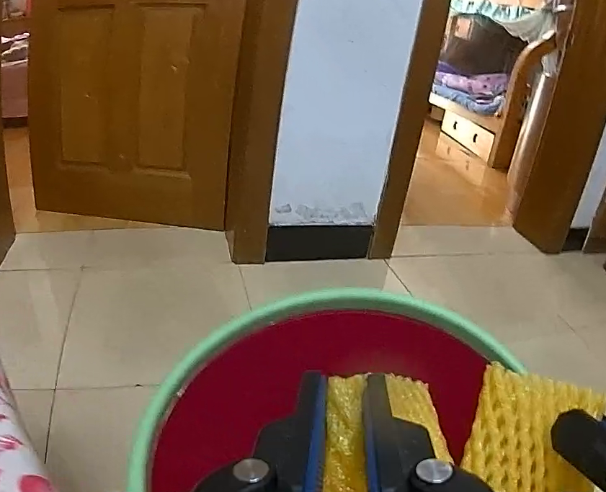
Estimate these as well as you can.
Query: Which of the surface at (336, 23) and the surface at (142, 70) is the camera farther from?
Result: the surface at (142, 70)
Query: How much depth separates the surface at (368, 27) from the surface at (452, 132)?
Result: 2.403 meters
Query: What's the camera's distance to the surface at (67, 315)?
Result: 1.058 meters
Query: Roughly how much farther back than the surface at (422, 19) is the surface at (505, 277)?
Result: 0.406 meters
